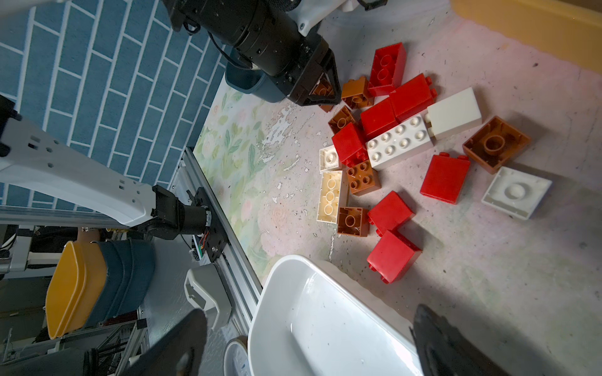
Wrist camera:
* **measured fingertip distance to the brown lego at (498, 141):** 21.0 cm.
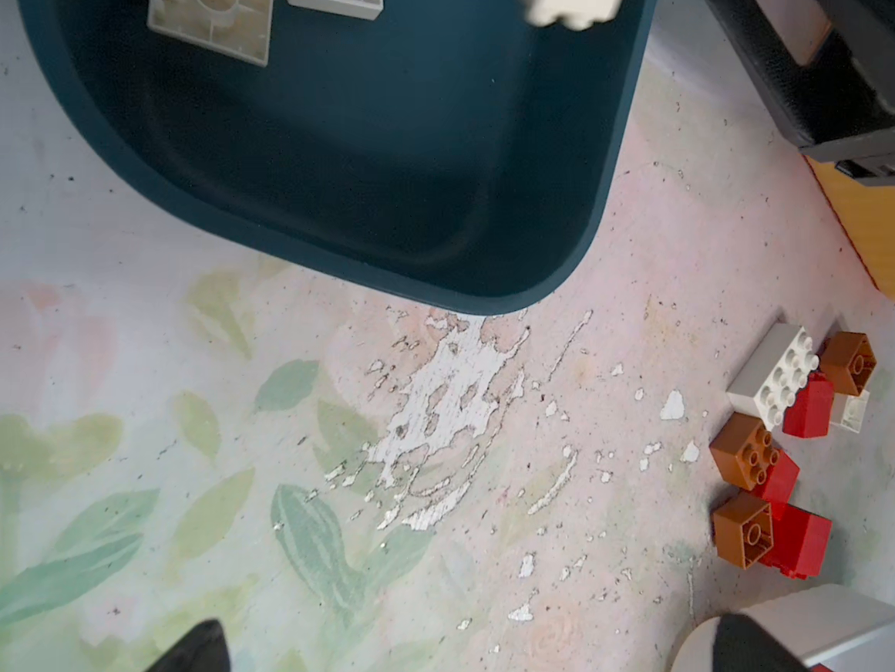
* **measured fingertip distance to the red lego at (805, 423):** 35.1 cm.
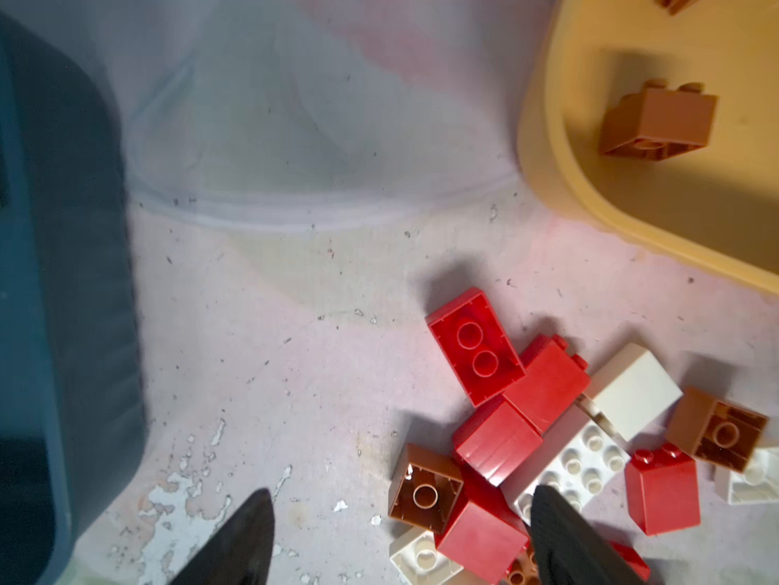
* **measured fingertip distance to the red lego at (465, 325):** 9.9 cm.
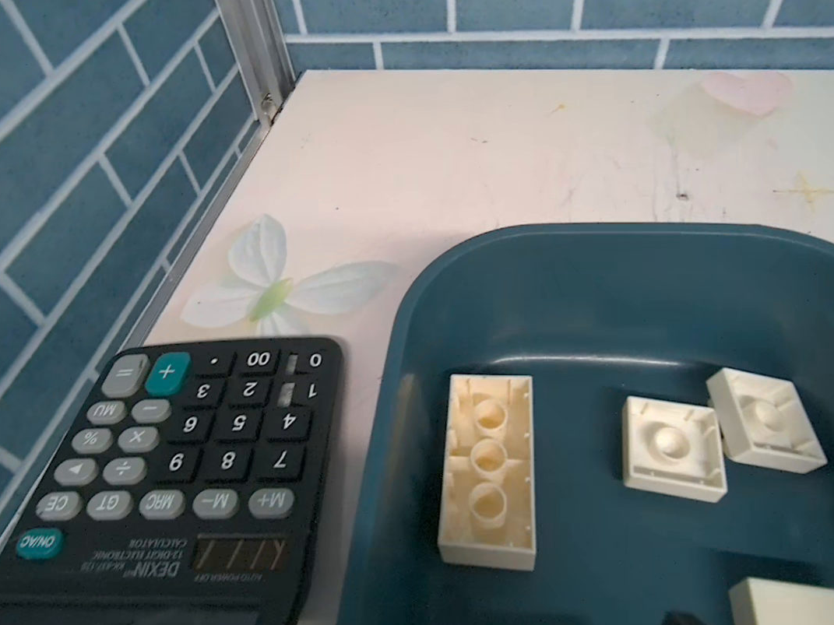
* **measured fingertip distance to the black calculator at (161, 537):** 12.5 cm.
